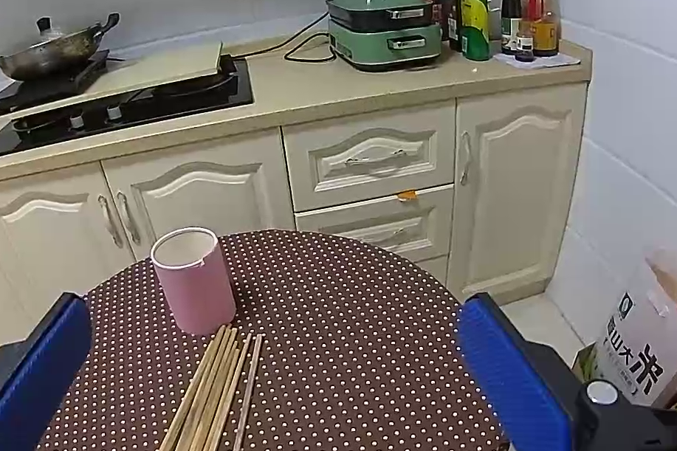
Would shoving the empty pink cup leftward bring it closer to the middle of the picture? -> no
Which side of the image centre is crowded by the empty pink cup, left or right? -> left
